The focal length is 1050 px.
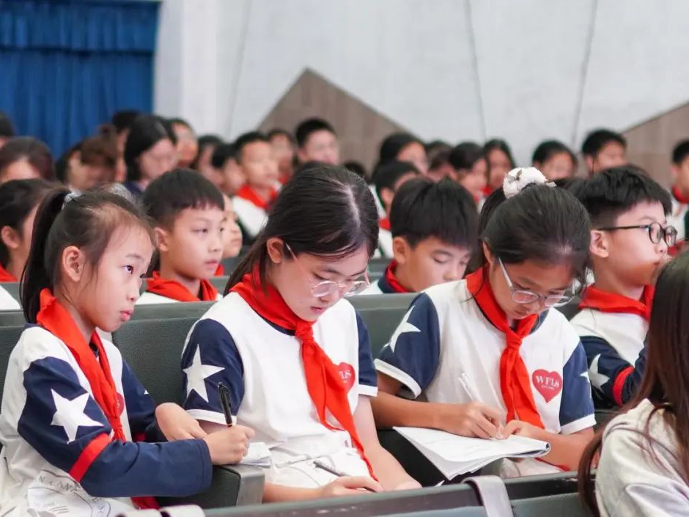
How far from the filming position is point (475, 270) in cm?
278

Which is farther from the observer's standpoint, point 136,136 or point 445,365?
point 136,136

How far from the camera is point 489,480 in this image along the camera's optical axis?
158 centimetres

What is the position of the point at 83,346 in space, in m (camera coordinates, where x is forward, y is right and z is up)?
(1.90, -0.47, -0.16)

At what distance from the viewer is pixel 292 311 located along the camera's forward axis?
211 centimetres

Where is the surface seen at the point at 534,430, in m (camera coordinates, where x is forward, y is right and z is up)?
(2.23, 0.40, -0.36)

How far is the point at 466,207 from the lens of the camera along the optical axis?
310 centimetres

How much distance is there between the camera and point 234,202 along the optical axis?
5.95 meters

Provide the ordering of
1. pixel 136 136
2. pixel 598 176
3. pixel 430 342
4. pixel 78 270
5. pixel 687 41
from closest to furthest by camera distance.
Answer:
1. pixel 78 270
2. pixel 430 342
3. pixel 598 176
4. pixel 136 136
5. pixel 687 41

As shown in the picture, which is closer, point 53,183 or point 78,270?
point 78,270

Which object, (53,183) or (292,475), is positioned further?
(53,183)

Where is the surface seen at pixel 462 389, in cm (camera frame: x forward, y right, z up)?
(238, 27, -29)

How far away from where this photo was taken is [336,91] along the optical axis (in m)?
9.05

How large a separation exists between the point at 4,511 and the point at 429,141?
6793 millimetres

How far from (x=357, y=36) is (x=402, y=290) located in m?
5.95

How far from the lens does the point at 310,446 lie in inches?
81.6

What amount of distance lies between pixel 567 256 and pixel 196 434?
860 mm

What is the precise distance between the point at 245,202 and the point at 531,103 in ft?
9.17

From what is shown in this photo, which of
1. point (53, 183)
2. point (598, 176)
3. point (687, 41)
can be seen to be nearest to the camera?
point (598, 176)

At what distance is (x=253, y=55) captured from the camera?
31.3ft

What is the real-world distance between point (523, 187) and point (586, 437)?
0.58m

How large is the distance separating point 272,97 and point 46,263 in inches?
301

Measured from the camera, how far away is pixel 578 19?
751cm
